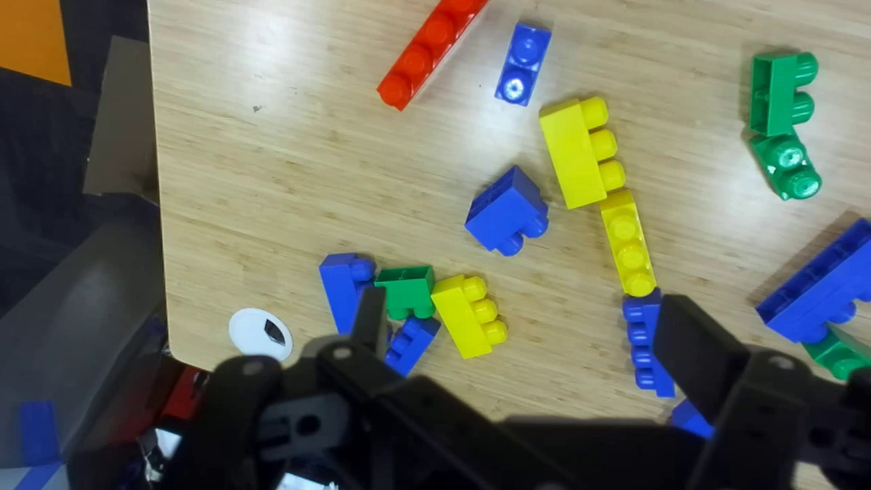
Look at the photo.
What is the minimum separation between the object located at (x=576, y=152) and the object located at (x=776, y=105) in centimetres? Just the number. 11.0
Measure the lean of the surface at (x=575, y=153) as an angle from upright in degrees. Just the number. 88
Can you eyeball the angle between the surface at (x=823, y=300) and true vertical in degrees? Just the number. 87
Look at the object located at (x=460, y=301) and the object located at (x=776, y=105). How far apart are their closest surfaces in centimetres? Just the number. 29.6
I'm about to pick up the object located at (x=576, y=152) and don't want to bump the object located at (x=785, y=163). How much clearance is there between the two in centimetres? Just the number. 10.5
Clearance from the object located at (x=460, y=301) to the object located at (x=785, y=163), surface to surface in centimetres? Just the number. 28.7
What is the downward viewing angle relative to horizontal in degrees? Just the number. 60
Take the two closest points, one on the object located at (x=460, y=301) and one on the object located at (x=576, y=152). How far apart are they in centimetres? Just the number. 13.6
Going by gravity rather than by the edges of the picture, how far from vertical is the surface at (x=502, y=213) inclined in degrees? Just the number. 86
